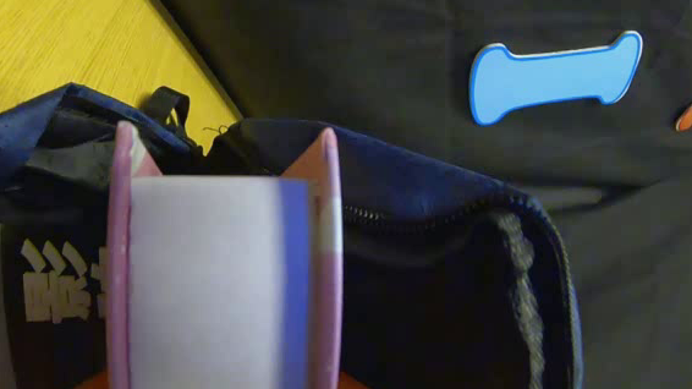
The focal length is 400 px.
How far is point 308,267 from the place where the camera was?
73 mm

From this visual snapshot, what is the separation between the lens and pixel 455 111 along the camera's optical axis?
0.421 metres

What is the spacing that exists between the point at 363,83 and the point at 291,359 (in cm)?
36.8

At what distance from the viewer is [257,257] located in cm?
7.0

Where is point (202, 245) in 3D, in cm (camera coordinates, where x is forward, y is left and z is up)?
(6.7, 2.6, -1.1)

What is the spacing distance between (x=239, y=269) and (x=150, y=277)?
0.054ft

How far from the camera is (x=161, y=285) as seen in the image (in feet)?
0.209

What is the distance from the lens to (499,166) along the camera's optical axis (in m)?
0.471

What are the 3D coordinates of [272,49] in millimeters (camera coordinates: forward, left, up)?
(373, 69, 169)

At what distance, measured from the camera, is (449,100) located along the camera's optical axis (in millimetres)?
412

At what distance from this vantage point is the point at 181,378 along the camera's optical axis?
0.063 metres

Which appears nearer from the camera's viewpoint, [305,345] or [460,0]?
[305,345]

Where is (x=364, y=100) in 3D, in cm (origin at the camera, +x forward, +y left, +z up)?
(40.9, -2.4, 11.2)

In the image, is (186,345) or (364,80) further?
(364,80)

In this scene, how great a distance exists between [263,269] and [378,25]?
35.7 cm

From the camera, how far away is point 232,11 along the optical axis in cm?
34.3

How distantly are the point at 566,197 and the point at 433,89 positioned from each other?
27.3 centimetres

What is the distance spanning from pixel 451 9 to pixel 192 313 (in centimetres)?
39.0

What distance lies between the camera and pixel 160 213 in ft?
0.214

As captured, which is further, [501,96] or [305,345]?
[501,96]

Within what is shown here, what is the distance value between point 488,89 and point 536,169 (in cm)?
14.7
